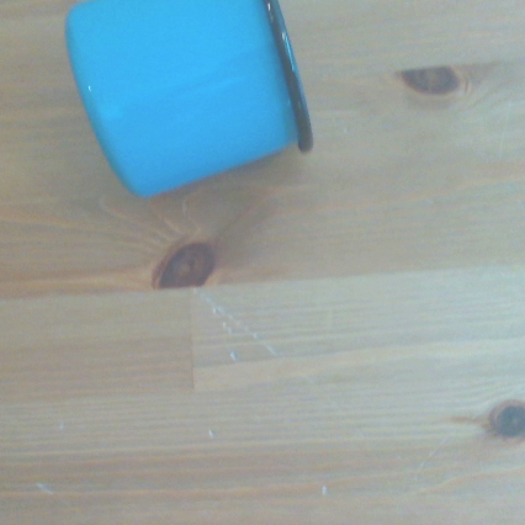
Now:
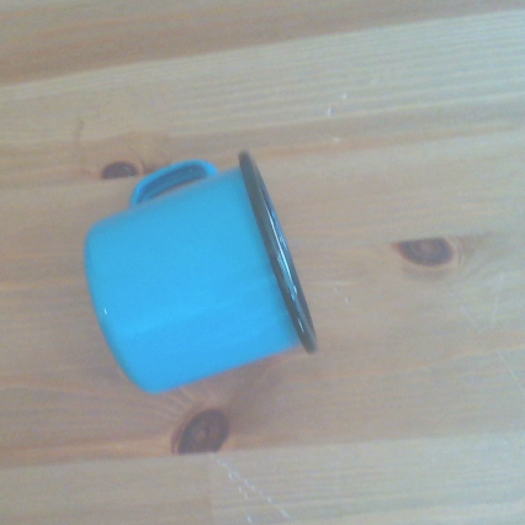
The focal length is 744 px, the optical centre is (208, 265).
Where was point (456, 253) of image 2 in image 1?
[462, 82]
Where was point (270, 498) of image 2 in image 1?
[256, 334]
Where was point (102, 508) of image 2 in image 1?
[75, 343]
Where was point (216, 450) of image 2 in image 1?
[200, 285]
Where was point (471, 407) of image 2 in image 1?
[475, 239]
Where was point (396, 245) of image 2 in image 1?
[399, 74]
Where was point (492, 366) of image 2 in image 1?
[498, 196]
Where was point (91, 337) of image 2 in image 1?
[73, 168]
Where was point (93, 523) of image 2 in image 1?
[64, 359]
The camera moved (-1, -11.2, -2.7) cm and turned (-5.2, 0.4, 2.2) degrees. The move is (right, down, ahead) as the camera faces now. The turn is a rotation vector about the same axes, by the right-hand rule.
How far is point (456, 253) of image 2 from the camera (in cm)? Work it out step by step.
Same point in image 1: (462, 82)
Lens distortion: small
Without the rotation = (462, 82) rotated by (5.2, -0.4, -2.2) degrees = (454, -1)
Shift in y = -1 - 253 = -254 px
Pixels from centre = -1 - 265 = -266 px
Depth = (focal length * move down - pixels from centre * move ahead) / shift = (744 * (-11.2) - (-266) * (-2.7)) / (-254) = (-8332.8 - 718.2) / (-254) = -9051 / (-254) = 35.6 cm
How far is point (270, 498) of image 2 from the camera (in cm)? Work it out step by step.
Same point in image 1: (256, 334)
Lens distortion: small
Without the rotation = (256, 334) rotated by (5.2, -0.4, -2.2) degrees = (252, 264)
Shift in y = 264 - 498 = -234 px
Pixels from centre = 264 - 265 = -1 px
Depth = (focal length * move down - pixels from centre * move ahead) / shift = (744 * (-11.2) - (-1) * (-2.7)) / (-234) = (-8332.8 - 2.7) / (-234) = -8335.5 / (-234) = 35.6 cm
